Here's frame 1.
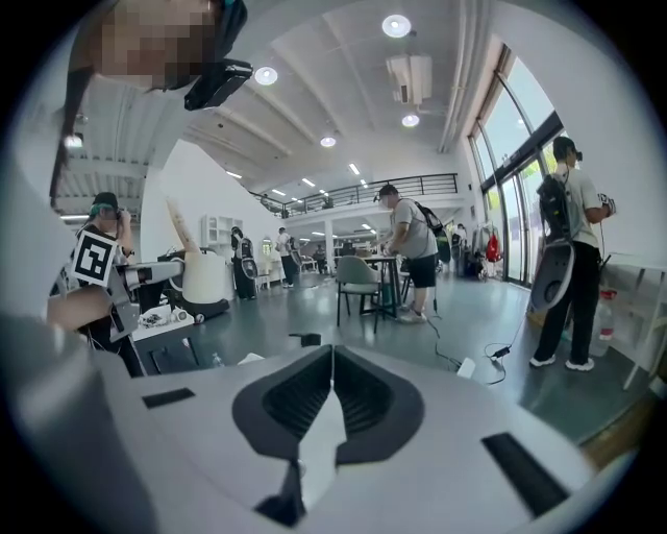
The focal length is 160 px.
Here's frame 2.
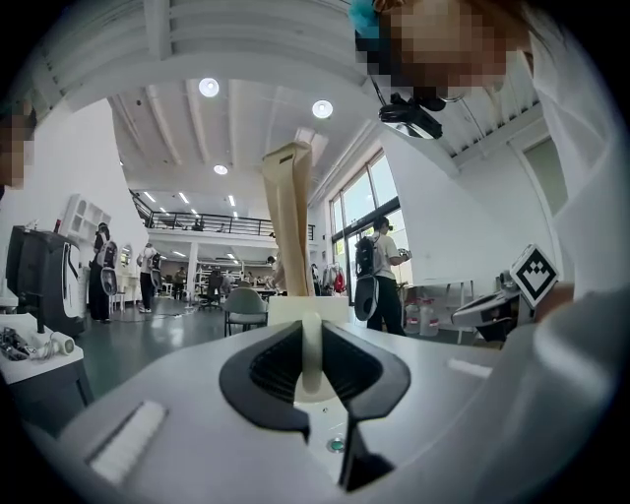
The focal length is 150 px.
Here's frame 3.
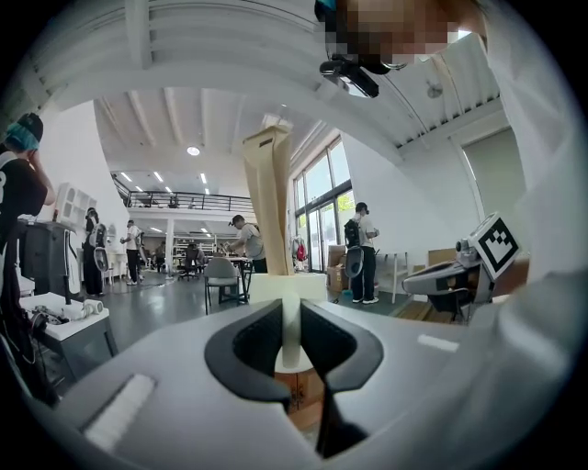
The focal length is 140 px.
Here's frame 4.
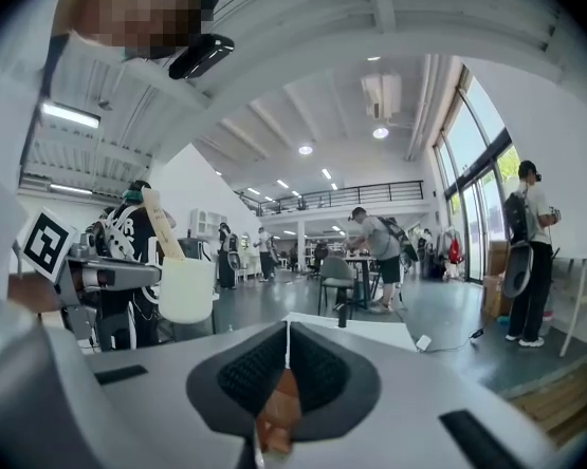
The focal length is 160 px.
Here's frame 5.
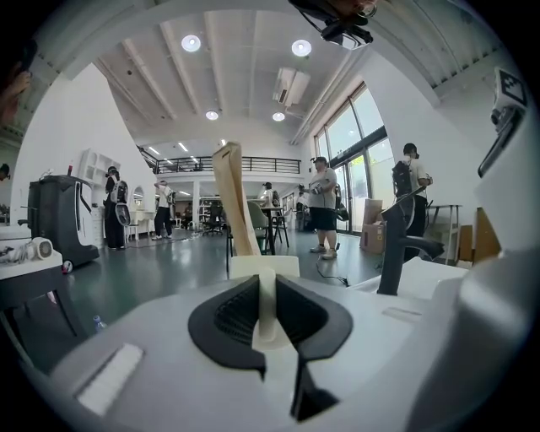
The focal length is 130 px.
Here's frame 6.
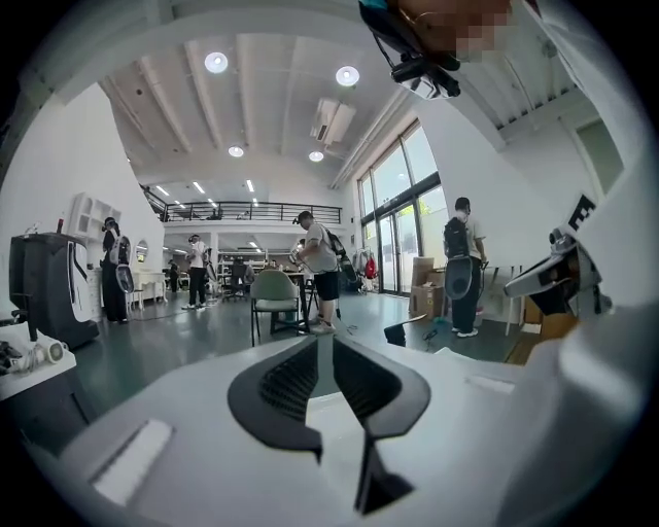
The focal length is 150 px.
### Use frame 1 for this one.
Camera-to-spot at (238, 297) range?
10.2 feet.

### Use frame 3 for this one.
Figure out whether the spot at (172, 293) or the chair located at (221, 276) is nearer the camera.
The chair located at (221, 276).

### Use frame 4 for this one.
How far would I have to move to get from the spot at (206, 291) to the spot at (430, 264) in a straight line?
20.3 feet.

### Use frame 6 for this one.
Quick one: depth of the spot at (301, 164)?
21.4 feet.

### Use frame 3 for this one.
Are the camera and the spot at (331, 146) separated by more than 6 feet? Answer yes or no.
Yes.

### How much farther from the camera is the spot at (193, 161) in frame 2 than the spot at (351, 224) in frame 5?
5.8 feet.

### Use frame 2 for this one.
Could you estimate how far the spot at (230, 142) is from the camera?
15.7 feet.

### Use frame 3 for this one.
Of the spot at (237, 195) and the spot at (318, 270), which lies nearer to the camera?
The spot at (318, 270).

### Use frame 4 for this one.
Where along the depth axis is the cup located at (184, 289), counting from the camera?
0.6 feet.

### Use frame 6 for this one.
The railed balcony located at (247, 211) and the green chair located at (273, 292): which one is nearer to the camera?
The green chair.

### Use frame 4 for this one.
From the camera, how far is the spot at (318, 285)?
13.0 feet.

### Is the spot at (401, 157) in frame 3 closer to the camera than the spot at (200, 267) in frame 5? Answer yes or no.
No.

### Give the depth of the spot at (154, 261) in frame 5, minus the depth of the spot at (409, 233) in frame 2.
-4.3 feet.

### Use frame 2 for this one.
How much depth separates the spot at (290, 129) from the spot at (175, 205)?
8.0 feet.

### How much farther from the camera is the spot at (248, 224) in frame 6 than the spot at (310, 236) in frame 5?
5.9 feet.

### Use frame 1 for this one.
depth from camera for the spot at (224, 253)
10.2 feet.

